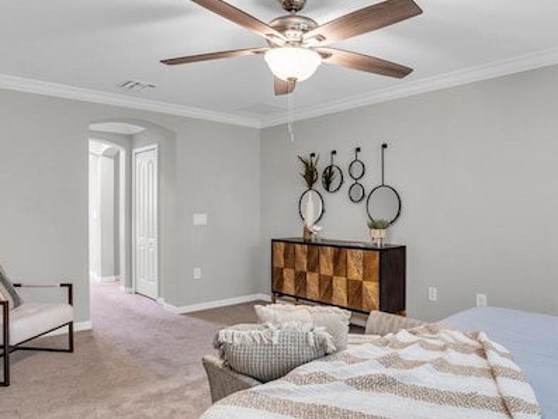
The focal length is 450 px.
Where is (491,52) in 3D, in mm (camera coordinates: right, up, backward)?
(1621, 1195, -3315)

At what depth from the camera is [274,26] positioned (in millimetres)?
2510

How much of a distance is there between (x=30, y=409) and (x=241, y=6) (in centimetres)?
277

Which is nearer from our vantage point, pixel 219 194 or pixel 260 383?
pixel 260 383

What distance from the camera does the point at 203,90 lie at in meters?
4.56

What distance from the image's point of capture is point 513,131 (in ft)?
11.6

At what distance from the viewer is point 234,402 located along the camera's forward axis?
143cm

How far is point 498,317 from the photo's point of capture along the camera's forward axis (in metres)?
2.56

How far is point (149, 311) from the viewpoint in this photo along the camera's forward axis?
552 centimetres

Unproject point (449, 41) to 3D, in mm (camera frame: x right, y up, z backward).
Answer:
(1213, 1194, -3111)

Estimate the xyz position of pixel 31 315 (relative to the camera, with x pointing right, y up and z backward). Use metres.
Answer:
(-1.91, -0.83, -3.58)

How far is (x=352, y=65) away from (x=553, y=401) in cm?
204

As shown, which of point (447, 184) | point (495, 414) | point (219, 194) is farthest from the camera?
point (219, 194)

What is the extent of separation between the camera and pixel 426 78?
398 cm

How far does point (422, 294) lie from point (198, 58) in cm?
293

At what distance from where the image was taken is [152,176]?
5.97 metres

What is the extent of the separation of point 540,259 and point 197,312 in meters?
3.74

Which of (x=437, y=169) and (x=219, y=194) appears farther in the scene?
(x=219, y=194)

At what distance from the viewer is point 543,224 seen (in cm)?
337

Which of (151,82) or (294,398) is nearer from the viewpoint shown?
(294,398)

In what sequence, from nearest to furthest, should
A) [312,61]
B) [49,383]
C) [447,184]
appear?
[312,61] → [49,383] → [447,184]

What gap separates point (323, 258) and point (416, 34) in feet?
7.50

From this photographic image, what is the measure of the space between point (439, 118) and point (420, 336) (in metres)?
2.59
